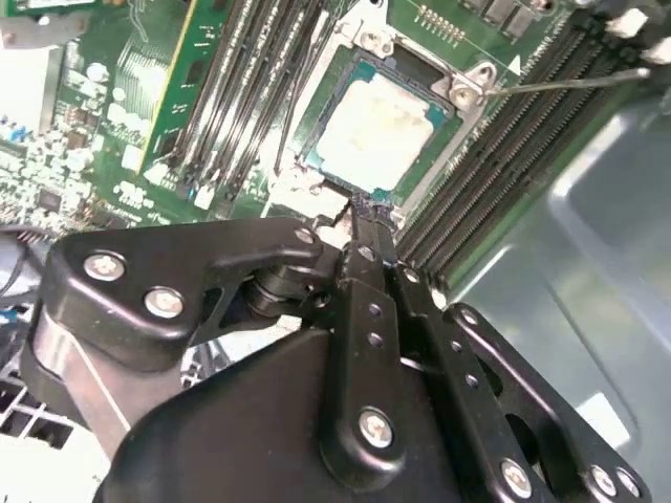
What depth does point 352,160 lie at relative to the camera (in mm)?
194

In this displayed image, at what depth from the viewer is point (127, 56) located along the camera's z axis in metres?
0.178

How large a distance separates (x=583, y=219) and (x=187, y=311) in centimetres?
17.9

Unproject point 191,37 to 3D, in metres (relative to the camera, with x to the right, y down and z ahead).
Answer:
(-0.051, -0.076, 0.147)

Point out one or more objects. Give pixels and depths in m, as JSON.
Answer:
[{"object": "cpu", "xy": [372, 130], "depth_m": 0.186}]

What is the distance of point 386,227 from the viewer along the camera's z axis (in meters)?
0.152

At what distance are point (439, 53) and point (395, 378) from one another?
14.9cm

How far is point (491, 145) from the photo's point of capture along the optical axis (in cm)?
19.6

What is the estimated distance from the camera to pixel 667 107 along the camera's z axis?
168 mm

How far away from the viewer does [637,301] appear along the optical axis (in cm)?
14.5

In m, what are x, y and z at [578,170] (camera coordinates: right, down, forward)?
(0.118, -0.038, 0.199)

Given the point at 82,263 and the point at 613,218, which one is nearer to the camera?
the point at 82,263

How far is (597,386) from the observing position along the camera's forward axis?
0.145m

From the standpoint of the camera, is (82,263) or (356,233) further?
(356,233)

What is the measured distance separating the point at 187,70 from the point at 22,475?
0.227m

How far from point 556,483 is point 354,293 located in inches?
2.21

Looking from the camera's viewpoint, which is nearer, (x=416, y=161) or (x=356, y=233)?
(x=356, y=233)

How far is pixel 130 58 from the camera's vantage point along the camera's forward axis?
0.584ft
